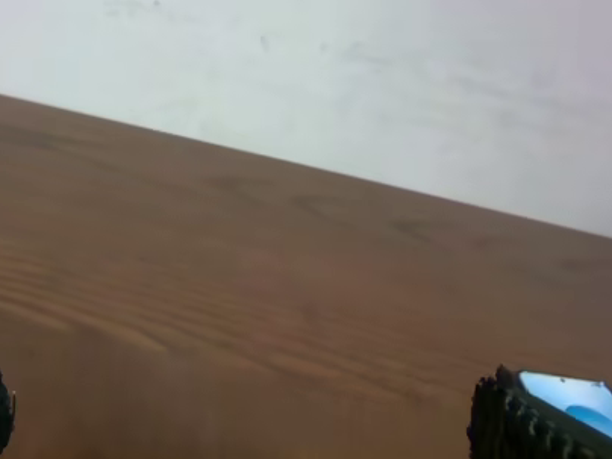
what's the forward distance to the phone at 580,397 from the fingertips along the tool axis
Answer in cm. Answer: Approximately 19.4 cm.
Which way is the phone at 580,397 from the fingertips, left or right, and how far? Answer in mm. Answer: For the phone at 580,397: 247 mm right.
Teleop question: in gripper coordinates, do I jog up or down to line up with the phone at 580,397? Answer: The gripper should go down.
